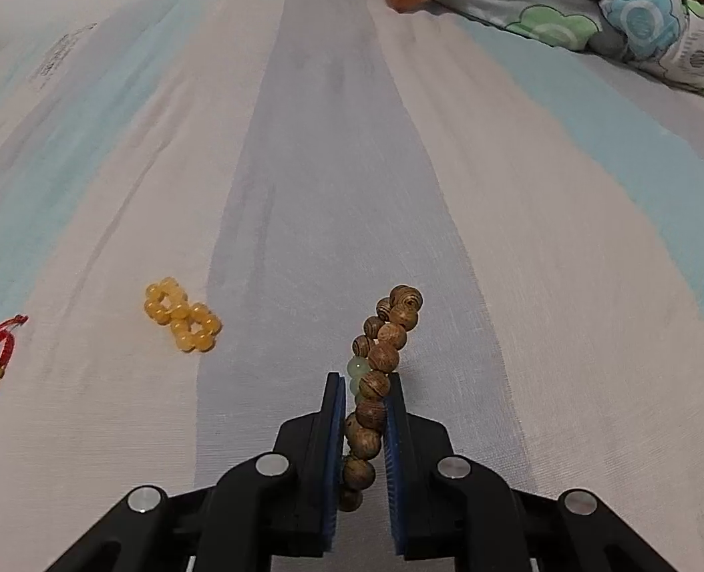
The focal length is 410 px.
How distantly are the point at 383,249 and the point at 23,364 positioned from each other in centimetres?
23.9

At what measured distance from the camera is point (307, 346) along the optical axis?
0.653ft

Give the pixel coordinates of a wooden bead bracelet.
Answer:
[375, 378]

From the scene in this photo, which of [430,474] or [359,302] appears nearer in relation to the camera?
[430,474]

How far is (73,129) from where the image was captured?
40.0 centimetres

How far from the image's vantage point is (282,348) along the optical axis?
199mm

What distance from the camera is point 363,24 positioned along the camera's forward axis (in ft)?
1.74

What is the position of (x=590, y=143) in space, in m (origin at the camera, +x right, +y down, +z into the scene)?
(0.211, -0.128, 0.307)

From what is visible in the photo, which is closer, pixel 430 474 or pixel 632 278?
pixel 430 474

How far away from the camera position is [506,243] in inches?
9.19

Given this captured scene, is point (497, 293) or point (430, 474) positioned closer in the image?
point (430, 474)

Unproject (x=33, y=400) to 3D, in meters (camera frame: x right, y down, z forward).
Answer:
(-0.186, 0.066, 0.179)

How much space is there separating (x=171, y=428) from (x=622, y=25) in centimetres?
68.1

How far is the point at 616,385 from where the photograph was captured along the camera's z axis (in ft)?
0.56

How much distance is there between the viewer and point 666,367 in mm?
172

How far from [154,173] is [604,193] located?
0.36m

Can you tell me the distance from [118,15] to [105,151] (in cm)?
66.8

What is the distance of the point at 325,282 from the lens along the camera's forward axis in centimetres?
22.3
